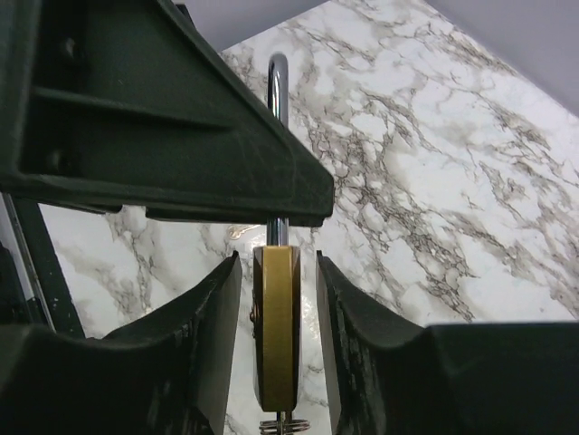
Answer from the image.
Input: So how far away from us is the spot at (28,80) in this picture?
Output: 84 mm
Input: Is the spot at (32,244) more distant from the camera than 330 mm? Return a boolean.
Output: true
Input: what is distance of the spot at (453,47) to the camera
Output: 572 mm
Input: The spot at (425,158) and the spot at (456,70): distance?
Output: 179 mm
